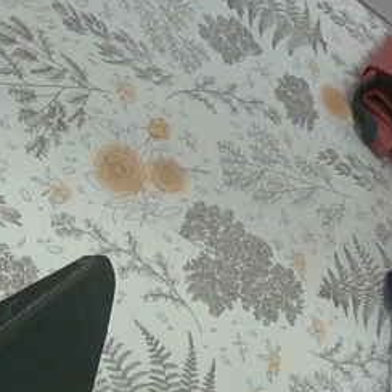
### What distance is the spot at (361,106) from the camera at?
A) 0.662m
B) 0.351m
A

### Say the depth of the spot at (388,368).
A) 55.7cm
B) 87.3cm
A

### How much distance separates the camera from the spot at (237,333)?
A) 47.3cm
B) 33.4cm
A

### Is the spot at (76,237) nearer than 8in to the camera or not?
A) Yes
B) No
B

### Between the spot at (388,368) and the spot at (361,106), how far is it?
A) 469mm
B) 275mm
B

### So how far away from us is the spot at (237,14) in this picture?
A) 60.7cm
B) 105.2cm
A

